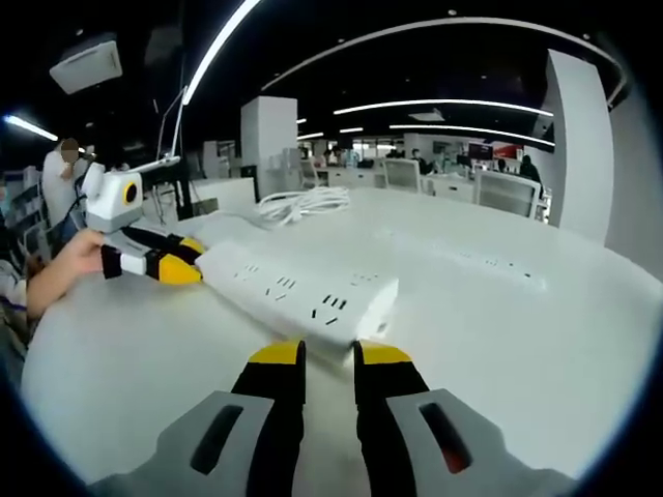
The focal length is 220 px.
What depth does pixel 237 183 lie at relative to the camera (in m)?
1.979

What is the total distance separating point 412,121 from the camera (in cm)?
433.4

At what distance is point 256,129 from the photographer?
12.985 ft

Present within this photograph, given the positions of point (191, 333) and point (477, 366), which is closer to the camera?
point (477, 366)

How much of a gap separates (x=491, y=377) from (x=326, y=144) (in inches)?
219.63

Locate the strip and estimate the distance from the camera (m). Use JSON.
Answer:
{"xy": [300, 295], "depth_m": 0.163}

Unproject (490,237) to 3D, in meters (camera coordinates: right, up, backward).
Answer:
(0.318, 0.019, -0.353)

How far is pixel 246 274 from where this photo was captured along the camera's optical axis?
0.196m

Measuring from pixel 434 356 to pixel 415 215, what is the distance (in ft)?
1.357

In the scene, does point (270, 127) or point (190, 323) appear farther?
point (270, 127)

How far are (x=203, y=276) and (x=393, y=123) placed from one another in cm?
548.6

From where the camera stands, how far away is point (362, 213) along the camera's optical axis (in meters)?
0.508

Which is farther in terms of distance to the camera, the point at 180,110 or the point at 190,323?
the point at 180,110

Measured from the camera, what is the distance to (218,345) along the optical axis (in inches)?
5.92

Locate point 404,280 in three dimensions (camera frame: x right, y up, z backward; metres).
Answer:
(0.081, -0.036, -0.231)

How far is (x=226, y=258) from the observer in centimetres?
22.3

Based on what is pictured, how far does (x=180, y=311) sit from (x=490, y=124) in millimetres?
5663

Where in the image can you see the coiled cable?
(300, 205)

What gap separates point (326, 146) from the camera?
501.2cm
